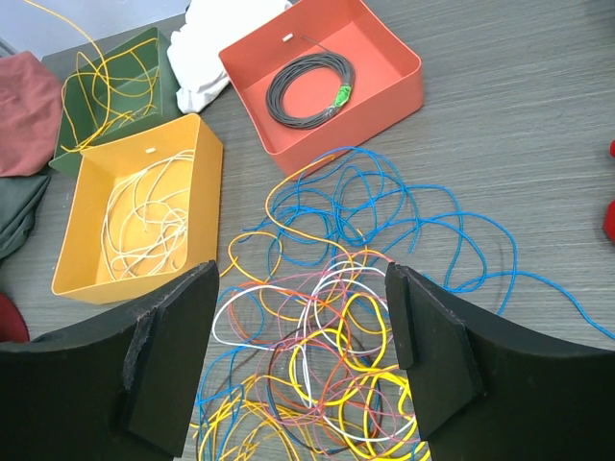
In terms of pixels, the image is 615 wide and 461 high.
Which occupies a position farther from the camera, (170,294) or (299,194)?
(299,194)

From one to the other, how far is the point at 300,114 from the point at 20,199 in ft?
1.482

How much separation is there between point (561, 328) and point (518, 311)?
0.105ft

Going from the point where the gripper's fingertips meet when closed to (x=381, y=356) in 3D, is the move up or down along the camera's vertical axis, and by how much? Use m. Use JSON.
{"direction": "down", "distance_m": 0.086}

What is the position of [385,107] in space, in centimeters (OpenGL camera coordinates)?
(8.1, 12.9, -39.3)

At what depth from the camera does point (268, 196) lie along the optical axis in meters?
0.445

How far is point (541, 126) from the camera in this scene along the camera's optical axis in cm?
36.7

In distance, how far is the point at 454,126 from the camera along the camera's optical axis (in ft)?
1.308

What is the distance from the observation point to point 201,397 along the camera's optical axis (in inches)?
14.63

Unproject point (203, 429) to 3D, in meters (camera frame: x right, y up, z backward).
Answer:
(-0.101, -0.191, -0.357)

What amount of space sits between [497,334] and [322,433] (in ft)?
0.935

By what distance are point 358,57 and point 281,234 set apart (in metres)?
0.256

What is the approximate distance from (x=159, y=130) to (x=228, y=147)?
87 millimetres

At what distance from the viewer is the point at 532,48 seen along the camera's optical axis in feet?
1.329

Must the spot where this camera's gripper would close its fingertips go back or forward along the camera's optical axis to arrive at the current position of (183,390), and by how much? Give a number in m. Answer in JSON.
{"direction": "back", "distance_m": 0.038}

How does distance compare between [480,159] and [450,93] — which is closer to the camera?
[480,159]

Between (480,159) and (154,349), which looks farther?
(480,159)

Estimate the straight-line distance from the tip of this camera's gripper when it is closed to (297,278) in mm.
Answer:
242

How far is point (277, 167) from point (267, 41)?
174 mm

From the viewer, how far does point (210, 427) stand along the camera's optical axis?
0.349m

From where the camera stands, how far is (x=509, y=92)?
39.3 centimetres

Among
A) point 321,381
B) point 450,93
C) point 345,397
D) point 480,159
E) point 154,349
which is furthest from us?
point 450,93

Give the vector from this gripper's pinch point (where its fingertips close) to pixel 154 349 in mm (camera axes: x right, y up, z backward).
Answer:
(-35, -11, 59)

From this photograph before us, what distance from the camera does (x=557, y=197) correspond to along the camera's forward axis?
0.335 metres

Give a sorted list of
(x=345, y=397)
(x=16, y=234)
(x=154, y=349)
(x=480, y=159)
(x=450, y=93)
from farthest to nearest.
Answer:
(x=16, y=234)
(x=450, y=93)
(x=480, y=159)
(x=345, y=397)
(x=154, y=349)

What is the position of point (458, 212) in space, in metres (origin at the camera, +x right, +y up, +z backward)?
(0.143, 0.017, -0.359)

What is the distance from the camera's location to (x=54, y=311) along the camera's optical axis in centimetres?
48.6
